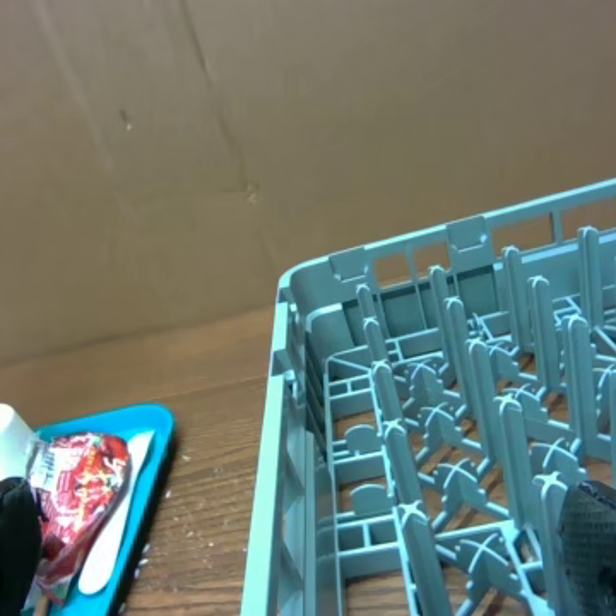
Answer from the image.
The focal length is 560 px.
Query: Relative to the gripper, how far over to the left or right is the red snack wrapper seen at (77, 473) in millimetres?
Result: 158 millimeters left.
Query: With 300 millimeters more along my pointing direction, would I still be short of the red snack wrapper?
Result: No.
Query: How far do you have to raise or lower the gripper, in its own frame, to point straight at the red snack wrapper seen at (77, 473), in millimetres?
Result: 198 millimeters down.
